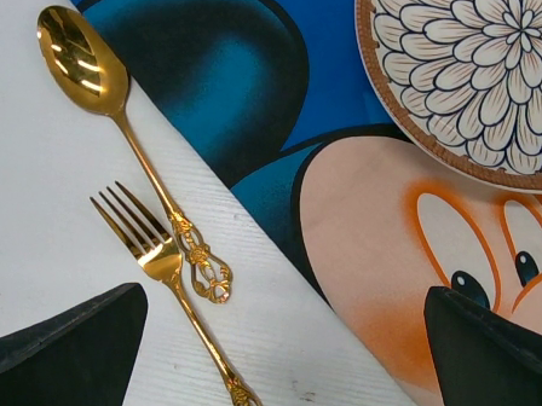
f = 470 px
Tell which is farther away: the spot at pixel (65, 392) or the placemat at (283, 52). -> The placemat at (283, 52).
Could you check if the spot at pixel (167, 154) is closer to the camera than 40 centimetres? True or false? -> True.
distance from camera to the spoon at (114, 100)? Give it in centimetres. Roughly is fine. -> 31 centimetres.
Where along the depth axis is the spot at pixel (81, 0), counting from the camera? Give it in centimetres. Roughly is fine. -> 32 centimetres.
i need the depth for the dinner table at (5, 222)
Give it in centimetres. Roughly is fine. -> 31 centimetres.
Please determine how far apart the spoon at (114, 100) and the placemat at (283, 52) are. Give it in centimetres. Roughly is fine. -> 11 centimetres.
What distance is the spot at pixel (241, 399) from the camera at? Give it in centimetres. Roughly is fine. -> 28 centimetres.
